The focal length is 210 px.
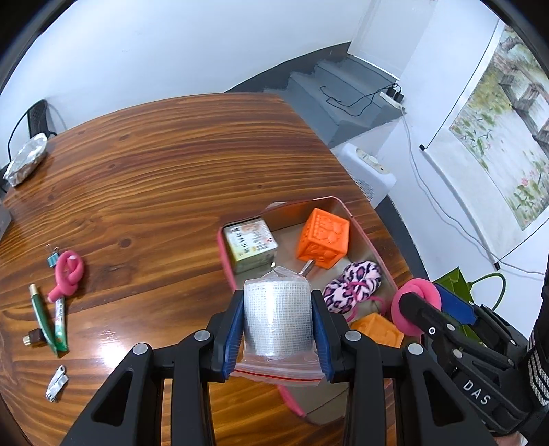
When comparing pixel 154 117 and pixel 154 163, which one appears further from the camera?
pixel 154 117

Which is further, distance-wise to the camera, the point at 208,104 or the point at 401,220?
the point at 401,220

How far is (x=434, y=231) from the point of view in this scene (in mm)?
959

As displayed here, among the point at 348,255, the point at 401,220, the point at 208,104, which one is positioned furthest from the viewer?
the point at 401,220

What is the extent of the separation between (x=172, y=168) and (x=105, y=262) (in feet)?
0.66

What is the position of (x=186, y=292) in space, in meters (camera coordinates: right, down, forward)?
(-0.111, 0.062, 0.236)

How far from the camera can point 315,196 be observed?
1.205 ft

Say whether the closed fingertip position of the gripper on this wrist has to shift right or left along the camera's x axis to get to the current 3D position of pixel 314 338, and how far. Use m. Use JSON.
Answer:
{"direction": "right", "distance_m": 0.018}

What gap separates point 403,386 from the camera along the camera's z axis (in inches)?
2.04

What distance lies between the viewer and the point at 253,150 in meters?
0.40

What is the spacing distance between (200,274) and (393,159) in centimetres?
136.2

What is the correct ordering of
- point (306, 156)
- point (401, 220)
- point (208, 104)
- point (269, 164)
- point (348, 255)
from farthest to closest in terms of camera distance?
point (401, 220), point (208, 104), point (306, 156), point (269, 164), point (348, 255)

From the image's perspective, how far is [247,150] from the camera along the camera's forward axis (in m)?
0.40

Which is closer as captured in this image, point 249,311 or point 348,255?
point 249,311

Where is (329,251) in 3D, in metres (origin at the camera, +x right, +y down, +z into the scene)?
(0.064, 0.013, 0.258)

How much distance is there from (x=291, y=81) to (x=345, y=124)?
2.762 ft

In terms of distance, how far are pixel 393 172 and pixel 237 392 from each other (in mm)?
1412

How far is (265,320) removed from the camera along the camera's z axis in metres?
0.10

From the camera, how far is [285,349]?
9.1 centimetres

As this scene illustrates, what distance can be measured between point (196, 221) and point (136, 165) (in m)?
0.19

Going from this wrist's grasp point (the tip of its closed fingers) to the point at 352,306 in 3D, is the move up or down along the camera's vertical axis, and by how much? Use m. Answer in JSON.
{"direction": "down", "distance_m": 0.044}

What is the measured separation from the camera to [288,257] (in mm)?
289

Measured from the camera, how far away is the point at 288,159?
1.338 feet

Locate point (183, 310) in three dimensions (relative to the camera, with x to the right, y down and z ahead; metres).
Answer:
(-0.113, 0.082, 0.224)

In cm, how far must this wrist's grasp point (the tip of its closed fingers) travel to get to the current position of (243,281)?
13.1

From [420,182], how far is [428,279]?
1.884 ft

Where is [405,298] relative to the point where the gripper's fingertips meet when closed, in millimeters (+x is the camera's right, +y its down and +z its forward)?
(94, 8, 1)
